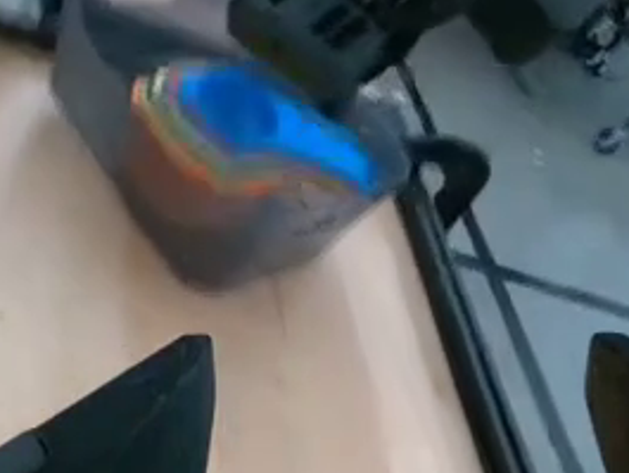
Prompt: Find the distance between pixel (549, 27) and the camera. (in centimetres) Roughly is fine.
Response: about 31cm

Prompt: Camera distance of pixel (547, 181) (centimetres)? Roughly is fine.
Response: about 297cm

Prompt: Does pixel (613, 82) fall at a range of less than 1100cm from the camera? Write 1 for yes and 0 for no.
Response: 1

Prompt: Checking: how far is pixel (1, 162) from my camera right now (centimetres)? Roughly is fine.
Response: about 41cm

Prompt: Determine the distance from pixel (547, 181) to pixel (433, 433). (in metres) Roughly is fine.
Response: about 2.70m

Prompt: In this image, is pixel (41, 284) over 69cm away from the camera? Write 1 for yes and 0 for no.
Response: 0

